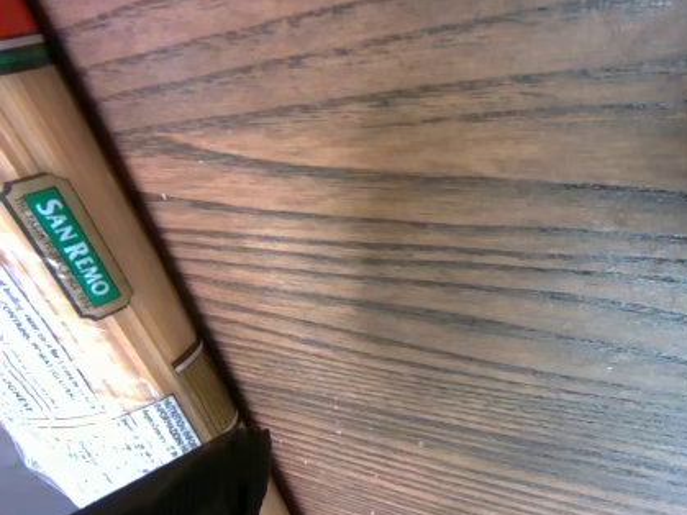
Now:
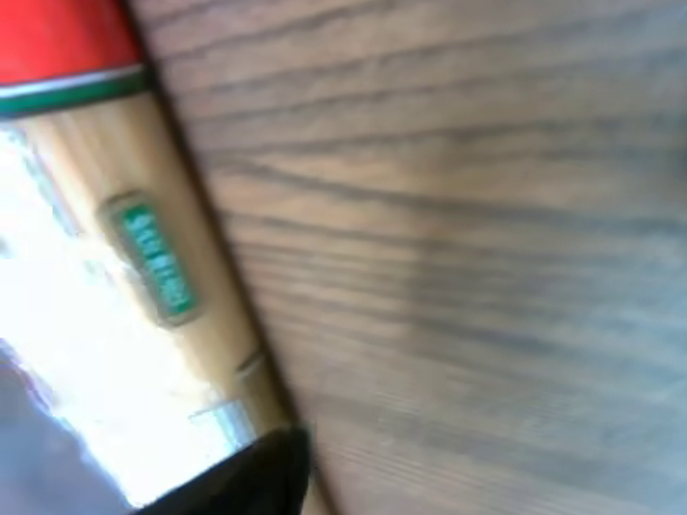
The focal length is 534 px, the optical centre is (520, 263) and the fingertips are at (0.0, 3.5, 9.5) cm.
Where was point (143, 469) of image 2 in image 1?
[81, 471]
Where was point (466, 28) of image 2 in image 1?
out of view
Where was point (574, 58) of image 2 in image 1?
[503, 7]
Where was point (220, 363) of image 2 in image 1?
[153, 356]
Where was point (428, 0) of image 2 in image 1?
out of view
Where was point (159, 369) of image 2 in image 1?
[84, 365]
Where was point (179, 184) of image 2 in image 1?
[96, 167]
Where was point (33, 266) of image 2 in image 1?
out of view
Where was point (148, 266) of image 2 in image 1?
[65, 254]
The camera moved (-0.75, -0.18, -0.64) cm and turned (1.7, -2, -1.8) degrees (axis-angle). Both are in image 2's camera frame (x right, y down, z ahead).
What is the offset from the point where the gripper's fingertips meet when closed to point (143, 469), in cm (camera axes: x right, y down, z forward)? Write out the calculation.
In image 1: (81, 471)
Lens distortion: small
Corrected for the turn = (81, 471) rotated by (-1.7, 2, 1.8) degrees = (100, 470)
Disparity in x = 100 - 143 = -43 px
Pixels from centre = 100 - 520 = -420 px
Depth = (focal length * move right - pixels from centre * move ahead) / disparity = (534 * (-0.75) - (-420) * (-0.64)) / (-43) = (-400.5 - 268.8) / (-43) = -669.3 / (-43) = 15.6 cm
Right of the camera ~ -11.2 cm
Down from the camera ~ 6.1 cm
Offset = (right, down, depth) - fingertips = (-11.2, 6.1, 15.6) - (0.0, 3.5, 9.5) = (-11.2, 2.6, 6.1) cm
If I closed now, would that point be between the fingertips? no
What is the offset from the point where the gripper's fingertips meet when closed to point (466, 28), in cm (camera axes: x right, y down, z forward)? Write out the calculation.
In image 1: out of view, so can't triangulate
Estimated depth ~ 8.4 cm
Right of the camera = (x - centre x) * depth / focal length = (466 - 520) * 8.4 / 534 = -0.8 cm
Down from the camera = (y - centre y) * depth / focal length = (28 - 263) * 8.4 / 534 = -3.7 cm
Offset = (right, down, depth) - fingertips = (-0.8, -3.7, 8.4) - (0.0, 3.5, 9.5) = (-0.8, -7.2, -1.1) cm
If I closed now, would that point be between the fingertips? no
